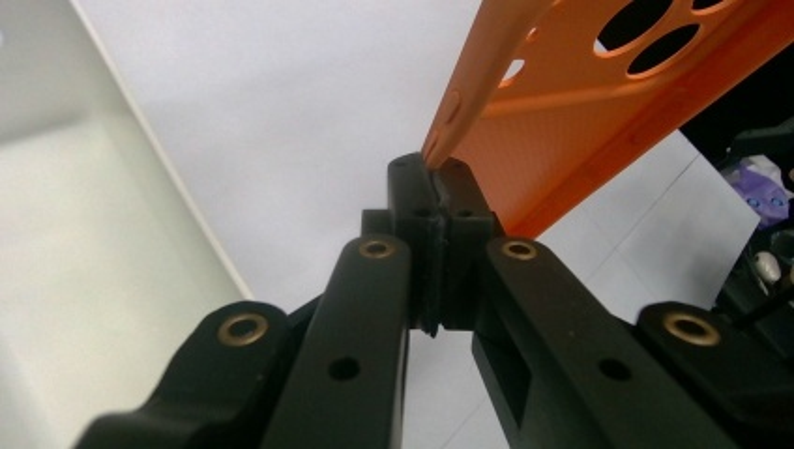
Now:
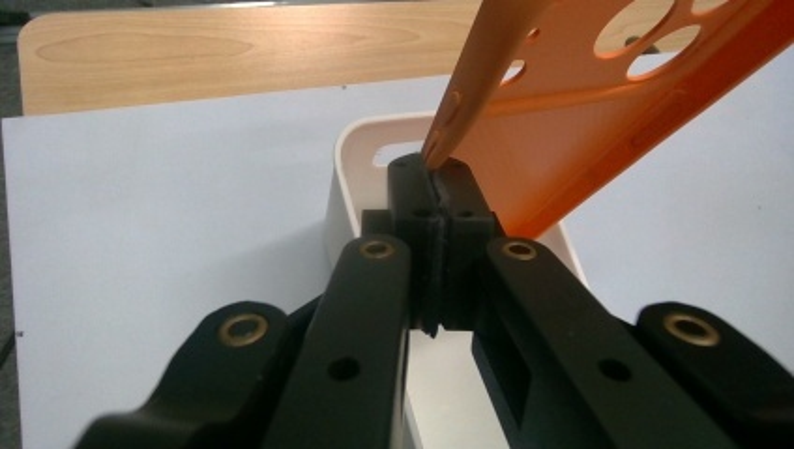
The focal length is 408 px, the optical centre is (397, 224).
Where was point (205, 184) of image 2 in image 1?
out of view
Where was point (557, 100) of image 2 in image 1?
moved
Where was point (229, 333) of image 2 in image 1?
on the gripper
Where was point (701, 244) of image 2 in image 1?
[415, 114]
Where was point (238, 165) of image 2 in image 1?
out of view
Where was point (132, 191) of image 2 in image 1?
out of view
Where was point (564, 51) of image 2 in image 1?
moved
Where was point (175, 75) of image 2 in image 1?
out of view
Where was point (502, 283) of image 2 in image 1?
on the gripper
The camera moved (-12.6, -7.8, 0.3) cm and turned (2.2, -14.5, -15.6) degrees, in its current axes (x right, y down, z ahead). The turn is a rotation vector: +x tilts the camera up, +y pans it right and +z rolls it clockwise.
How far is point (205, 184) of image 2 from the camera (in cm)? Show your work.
Match in image 1: out of view, so can't triangulate
Estimated depth ~ 24.3 cm
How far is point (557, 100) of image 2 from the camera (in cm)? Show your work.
Match in image 1: it moved, so can't triangulate
Estimated depth ~ 11.8 cm
